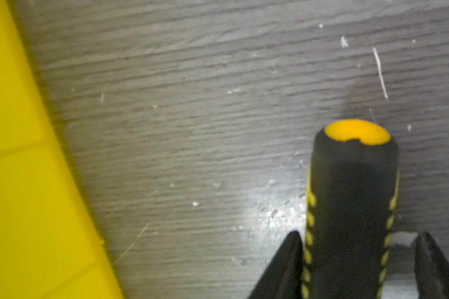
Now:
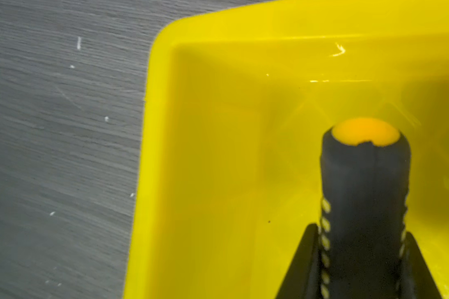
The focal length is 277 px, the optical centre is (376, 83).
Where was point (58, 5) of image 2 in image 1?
out of view
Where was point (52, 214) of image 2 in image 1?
out of view
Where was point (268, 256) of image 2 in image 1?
out of view
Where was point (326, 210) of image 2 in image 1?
on the gripper
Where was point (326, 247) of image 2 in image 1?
on the gripper
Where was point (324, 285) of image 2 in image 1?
on the gripper
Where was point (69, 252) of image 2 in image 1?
out of view
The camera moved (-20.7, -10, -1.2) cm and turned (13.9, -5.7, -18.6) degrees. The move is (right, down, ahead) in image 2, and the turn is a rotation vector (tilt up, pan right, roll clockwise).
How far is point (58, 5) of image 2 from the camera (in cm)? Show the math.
Same point in image 1: out of view, so can't triangulate
Depth ≈ 23.3 cm
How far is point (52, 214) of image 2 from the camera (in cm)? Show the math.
Same point in image 1: out of view, so can't triangulate
Depth ≈ 20.4 cm
